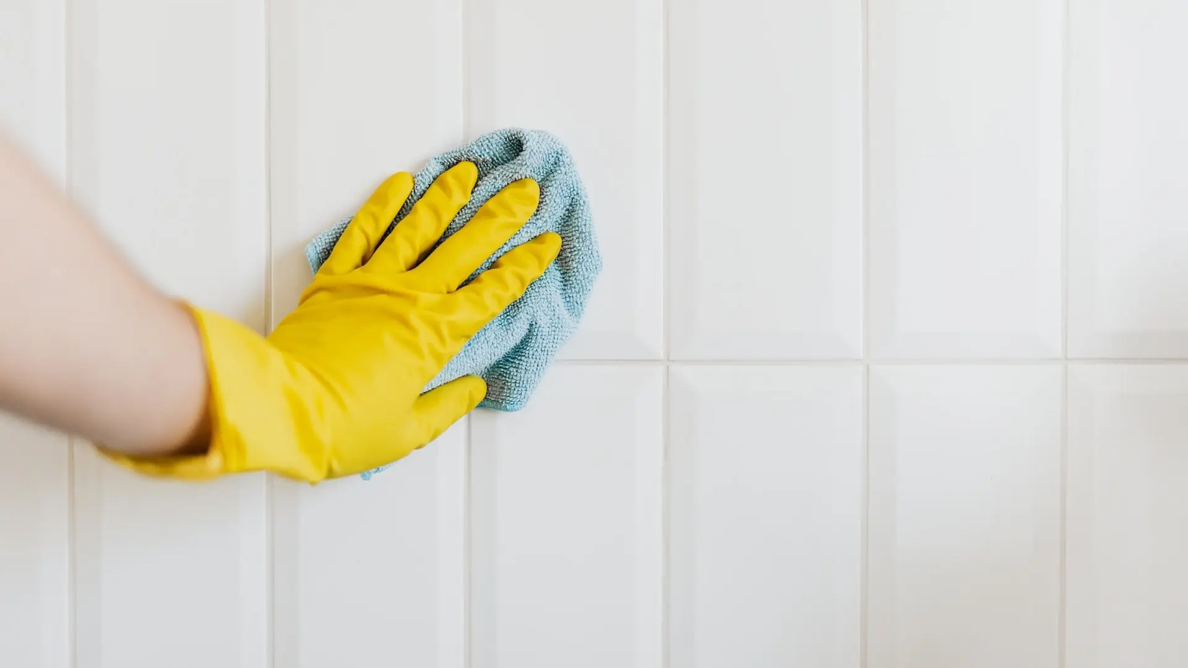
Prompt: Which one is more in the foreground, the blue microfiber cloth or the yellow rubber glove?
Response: Going with the yellow rubber glove.

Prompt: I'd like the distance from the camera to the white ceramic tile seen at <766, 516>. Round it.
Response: Depth: 54 centimetres.

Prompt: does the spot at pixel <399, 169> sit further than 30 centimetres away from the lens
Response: yes

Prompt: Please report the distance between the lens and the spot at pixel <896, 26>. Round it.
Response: 53 centimetres.

